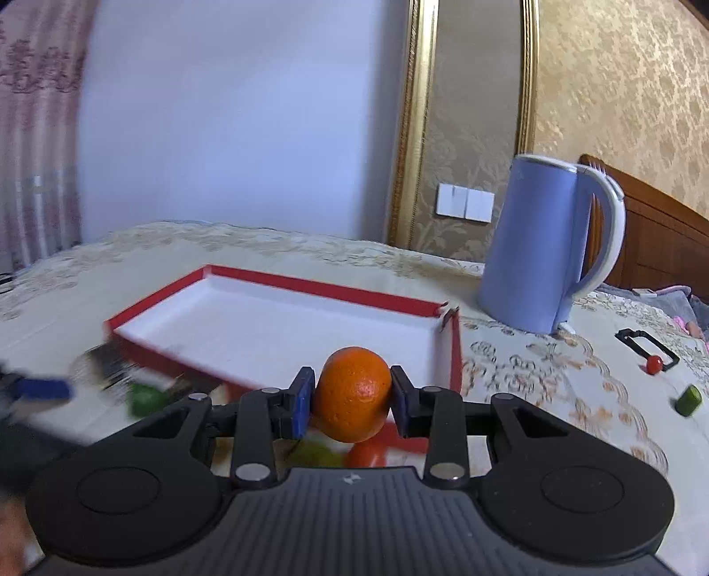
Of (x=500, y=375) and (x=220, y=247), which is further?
(x=220, y=247)

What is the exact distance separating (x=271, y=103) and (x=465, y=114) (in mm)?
577

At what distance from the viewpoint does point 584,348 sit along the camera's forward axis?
369mm

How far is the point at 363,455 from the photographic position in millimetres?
188

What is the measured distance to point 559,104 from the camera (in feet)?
2.610

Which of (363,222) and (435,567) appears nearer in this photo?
(435,567)

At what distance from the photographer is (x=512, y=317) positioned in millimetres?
410

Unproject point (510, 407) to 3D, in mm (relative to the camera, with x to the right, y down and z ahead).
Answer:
(44, 31, 81)

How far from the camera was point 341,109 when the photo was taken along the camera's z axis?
0.881 metres

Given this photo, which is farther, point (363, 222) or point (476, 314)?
point (363, 222)

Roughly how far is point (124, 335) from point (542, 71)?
123.3 cm

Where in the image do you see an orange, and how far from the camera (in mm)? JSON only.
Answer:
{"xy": [353, 395], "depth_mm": 116}

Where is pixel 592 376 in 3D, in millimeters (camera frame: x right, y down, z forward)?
(283, 94, 306)

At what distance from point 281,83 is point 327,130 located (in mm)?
217

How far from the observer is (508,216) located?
408mm

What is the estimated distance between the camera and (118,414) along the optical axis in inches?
7.98

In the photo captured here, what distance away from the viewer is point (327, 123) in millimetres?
899

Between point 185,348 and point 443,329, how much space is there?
10.75 inches
